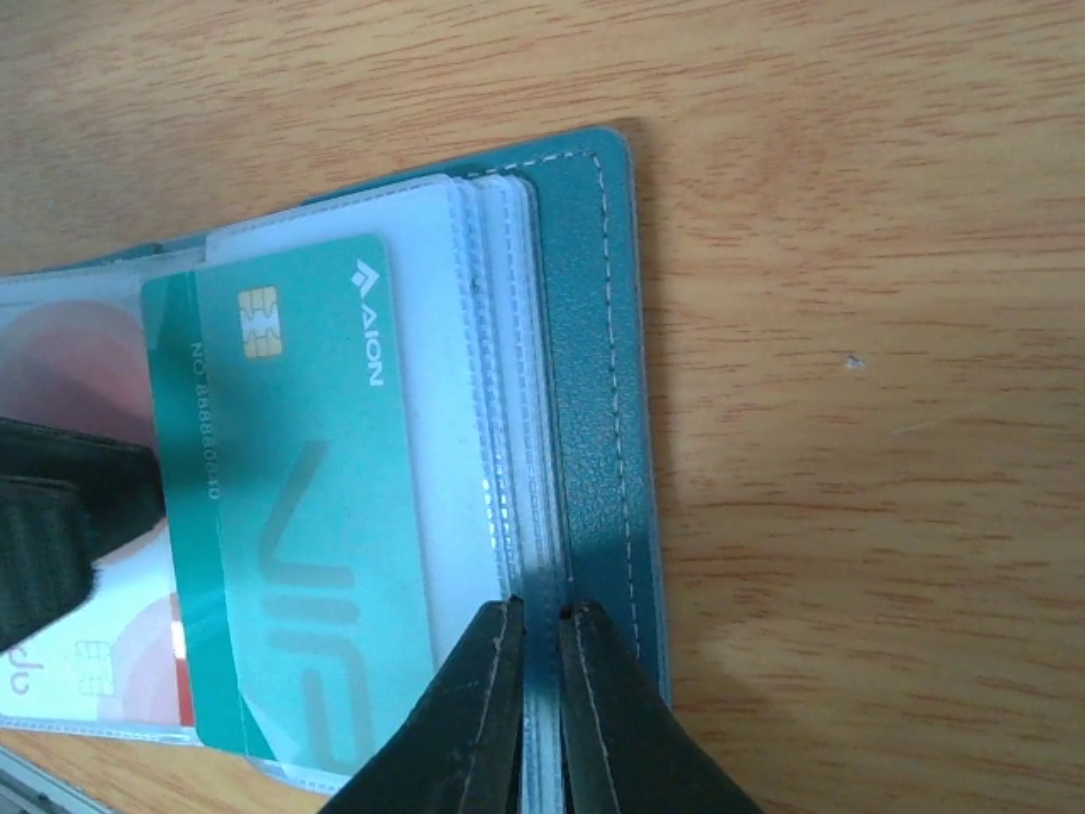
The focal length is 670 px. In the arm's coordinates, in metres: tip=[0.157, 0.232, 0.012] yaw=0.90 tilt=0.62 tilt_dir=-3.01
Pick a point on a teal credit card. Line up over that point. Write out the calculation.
Teal credit card: pixel (277, 389)
Spot straight below the gripper: (541, 638)
Offset right in the image: about -0.043 m
Offset up in the image: about 0.036 m
Image right, in the arm's axes = (cos(yaw), sin(yaw)) = (cos(0.90), sin(0.90)) = (0.622, 0.783)
Image up, in the arm's axes = (-sin(yaw), cos(yaw)) = (-0.783, 0.622)
Move = offset right * image right + offset up * image up = -0.043 * (0.622, 0.783) + 0.036 * (-0.783, 0.622) = (-0.055, -0.011) m
Target = tip + move = (0.157, 0.232) + (-0.055, -0.011) = (0.102, 0.221) m
Distance to move = sqrt((-0.055)^2 + (-0.011)^2) = 0.056 m
Lined up before moving (within 0.02 m)? 0.056 >= 0.02, so no
